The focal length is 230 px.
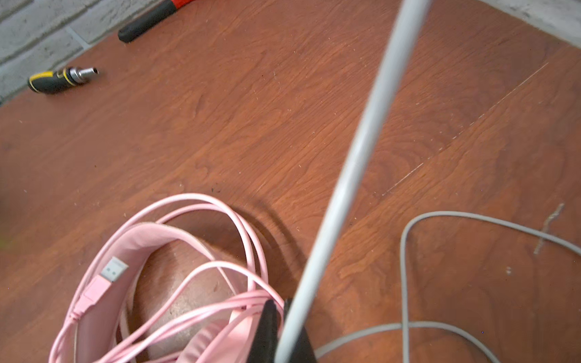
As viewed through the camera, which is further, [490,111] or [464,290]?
[490,111]

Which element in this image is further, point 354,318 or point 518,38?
point 518,38

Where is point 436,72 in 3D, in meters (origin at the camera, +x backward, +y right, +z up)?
(-0.278, 0.170, 0.120)

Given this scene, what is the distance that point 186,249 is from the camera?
24.0 centimetres

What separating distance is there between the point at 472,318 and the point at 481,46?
279 mm

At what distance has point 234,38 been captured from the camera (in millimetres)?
355

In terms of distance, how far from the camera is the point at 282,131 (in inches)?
10.96

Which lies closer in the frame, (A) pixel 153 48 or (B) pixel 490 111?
(B) pixel 490 111

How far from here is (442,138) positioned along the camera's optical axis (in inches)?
9.70

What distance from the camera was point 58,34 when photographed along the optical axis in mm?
429

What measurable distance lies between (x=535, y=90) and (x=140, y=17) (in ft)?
1.860

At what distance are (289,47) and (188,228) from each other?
0.873 ft

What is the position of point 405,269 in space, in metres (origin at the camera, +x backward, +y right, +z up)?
(-0.206, 0.100, -0.073)

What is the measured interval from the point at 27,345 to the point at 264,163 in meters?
0.308

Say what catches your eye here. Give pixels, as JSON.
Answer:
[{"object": "white cable", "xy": [355, 151]}]

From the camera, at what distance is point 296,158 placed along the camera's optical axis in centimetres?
26.2

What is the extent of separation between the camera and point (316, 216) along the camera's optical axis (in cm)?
23.5

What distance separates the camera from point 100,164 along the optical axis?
30.3 cm
